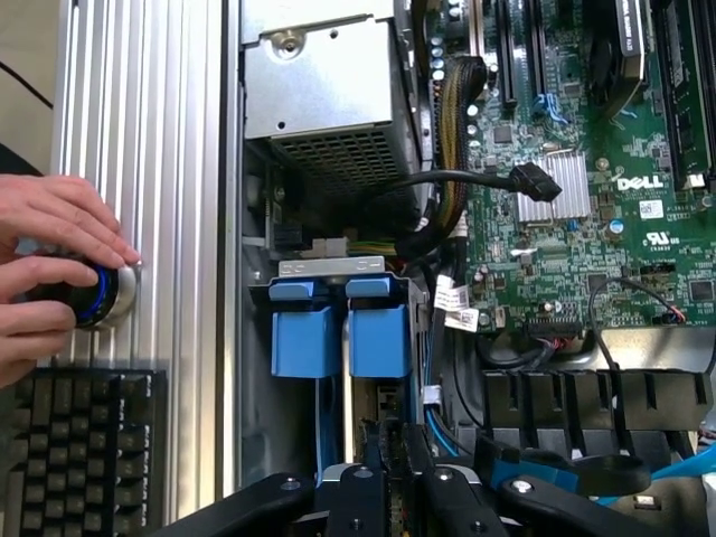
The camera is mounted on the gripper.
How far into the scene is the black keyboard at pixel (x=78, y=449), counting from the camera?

33.3 cm.

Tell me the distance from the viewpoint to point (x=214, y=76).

39.2 cm.

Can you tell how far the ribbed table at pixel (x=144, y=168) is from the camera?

39.6 cm.

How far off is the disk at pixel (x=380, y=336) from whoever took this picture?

17.2 cm.

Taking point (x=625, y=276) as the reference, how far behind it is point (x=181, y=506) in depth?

6.9 cm.

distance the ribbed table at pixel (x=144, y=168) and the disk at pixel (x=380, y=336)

32.4 cm.

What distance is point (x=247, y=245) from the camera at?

18.8 cm.

